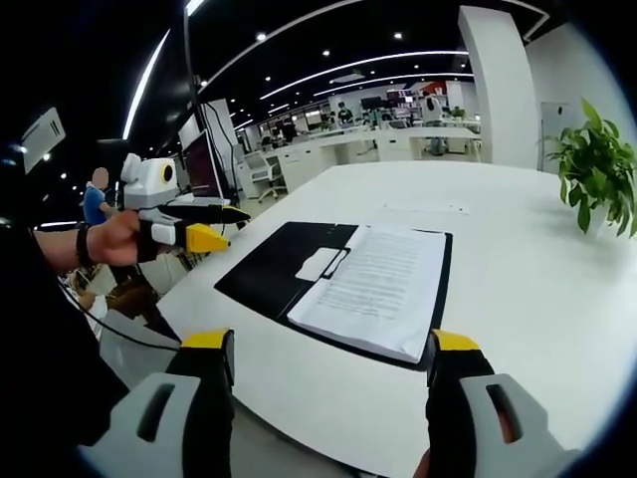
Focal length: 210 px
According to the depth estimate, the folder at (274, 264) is 49.3 cm from the camera.
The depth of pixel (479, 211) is 46.4 cm.
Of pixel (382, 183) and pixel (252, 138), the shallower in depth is pixel (382, 183).
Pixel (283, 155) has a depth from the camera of 287.2 cm.
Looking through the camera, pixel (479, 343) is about 20.8 cm away.
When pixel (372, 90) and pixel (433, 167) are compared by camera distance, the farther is pixel (372, 90).
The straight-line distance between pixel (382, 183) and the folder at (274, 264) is 53.9 cm.
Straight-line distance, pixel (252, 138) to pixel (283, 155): 296.1 cm.
